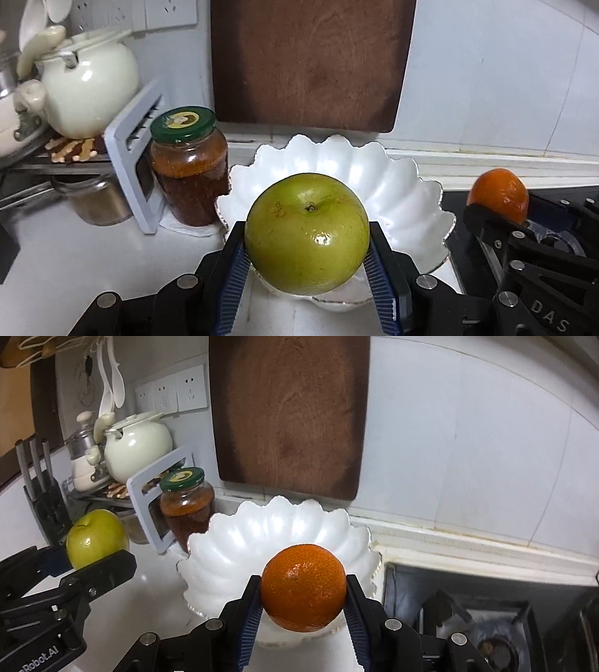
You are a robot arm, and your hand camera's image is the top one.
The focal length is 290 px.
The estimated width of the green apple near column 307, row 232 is 4.4 cm.
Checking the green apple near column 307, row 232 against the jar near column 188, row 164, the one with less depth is the green apple.
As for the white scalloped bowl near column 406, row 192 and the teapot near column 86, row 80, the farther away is the white scalloped bowl.
